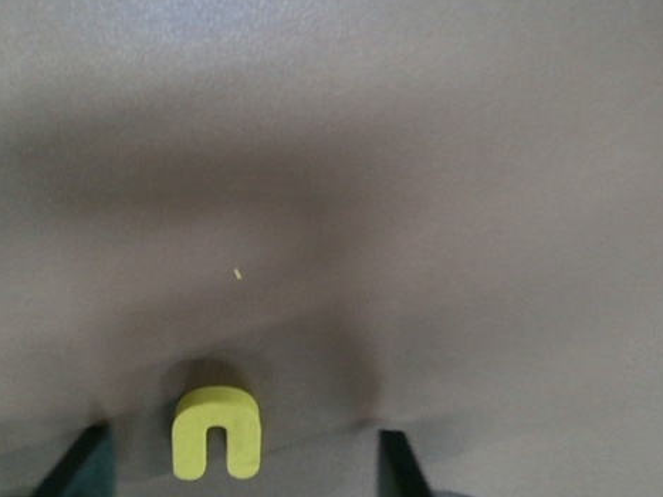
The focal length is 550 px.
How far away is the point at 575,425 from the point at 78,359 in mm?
144

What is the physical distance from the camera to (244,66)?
0.122 meters

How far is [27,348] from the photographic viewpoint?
133 mm

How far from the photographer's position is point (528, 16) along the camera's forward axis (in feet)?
0.426

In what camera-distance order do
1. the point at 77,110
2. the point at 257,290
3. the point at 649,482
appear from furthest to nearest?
the point at 649,482 → the point at 257,290 → the point at 77,110

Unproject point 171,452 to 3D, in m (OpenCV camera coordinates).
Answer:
(-0.045, 0.057, 0.150)

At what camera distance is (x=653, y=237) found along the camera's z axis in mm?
154

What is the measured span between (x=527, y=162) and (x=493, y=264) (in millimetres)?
27

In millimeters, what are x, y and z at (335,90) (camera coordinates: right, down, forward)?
(1, -37, 127)

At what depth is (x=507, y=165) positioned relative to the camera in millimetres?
140

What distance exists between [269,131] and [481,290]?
7.0 cm

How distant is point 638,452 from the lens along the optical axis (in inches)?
6.94

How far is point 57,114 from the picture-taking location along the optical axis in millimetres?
118

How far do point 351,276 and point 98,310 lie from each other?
0.065m

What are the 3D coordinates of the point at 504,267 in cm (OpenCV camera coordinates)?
(4.5, 0.5, 14.9)

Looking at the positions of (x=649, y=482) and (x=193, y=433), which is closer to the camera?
(x=193, y=433)

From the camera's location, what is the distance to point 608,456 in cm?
17.5

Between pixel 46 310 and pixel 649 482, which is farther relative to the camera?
pixel 649 482

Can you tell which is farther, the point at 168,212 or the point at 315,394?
the point at 315,394

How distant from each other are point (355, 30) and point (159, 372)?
3.85 inches

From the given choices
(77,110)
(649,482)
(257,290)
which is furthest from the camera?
(649,482)

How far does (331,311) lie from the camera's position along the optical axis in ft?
0.474
